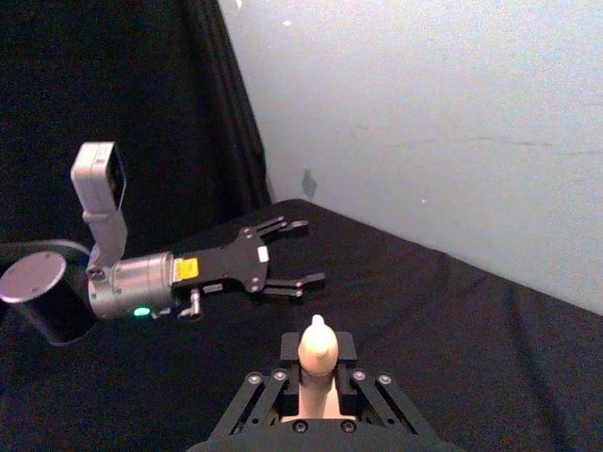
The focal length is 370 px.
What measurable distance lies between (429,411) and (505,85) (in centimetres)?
33.1

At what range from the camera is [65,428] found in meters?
0.378

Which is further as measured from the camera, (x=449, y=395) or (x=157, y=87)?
(x=157, y=87)

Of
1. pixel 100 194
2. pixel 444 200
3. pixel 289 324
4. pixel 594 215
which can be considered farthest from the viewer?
pixel 444 200

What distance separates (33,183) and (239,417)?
0.891 meters

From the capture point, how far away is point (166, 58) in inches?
33.72

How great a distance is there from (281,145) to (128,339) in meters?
0.542

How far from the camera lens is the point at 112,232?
0.300 metres

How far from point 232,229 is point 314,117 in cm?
29.4

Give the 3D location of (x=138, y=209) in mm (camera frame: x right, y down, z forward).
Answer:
(-398, -42, 913)

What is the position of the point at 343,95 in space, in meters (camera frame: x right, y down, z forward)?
(0.073, -0.217, 0.613)

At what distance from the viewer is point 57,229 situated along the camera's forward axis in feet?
2.747

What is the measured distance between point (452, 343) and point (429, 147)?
25.8 centimetres

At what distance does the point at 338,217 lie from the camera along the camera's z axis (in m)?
0.749

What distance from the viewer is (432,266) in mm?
519

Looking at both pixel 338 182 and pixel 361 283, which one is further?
pixel 338 182

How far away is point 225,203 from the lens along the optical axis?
1.024m

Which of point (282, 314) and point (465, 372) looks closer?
point (465, 372)

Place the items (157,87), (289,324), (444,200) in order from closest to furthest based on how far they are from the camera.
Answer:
(289,324)
(444,200)
(157,87)

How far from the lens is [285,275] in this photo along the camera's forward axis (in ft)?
1.943

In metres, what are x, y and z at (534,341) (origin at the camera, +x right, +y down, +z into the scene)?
(0.234, 0.115, 0.366)

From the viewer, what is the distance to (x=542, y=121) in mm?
365

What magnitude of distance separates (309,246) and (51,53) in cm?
65.5
